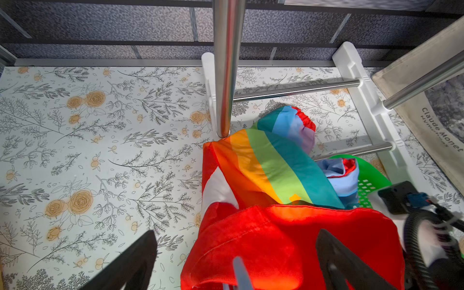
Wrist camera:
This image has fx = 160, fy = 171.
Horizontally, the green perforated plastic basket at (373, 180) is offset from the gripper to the right.
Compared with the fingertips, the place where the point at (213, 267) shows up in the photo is lower.
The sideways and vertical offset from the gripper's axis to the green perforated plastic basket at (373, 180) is 8.9 inches right and 3.3 inches down.
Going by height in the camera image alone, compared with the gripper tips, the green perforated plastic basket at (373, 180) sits higher.
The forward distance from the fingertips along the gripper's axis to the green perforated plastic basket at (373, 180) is 5.9 inches.
